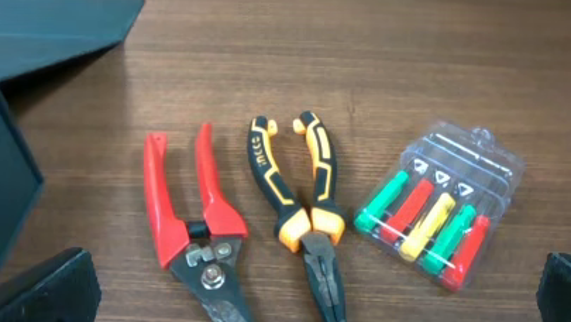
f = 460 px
How wide is the screwdriver case at (429,215), for grasping purposes (centimetres)?
Answer:
Somewhere near 7.3 cm.
